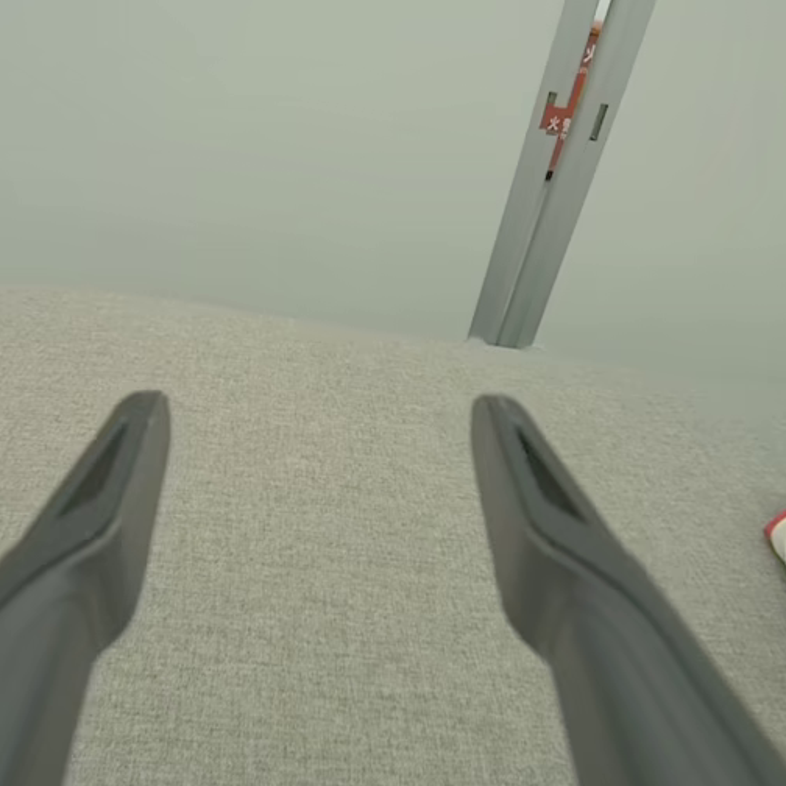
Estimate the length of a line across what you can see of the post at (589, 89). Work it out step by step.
True size ≈ 8.0 cm
Edge pixels: (541, 76), (621, 99)
Size in pixels = √((621 - 541)² + (99 - 76)²) = 83 px
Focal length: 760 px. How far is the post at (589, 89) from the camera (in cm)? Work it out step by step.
Depth = focal length · true size / size in pixels = 760 · 8.0 / 83 = 73.3 cm
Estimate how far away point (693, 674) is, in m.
0.07
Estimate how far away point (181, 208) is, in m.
0.78
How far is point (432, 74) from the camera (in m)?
0.71
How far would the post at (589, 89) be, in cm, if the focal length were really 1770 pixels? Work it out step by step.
Depth = focal length · true size / size in pixels = 1770 · 8.0 / 83 = 170.6 cm
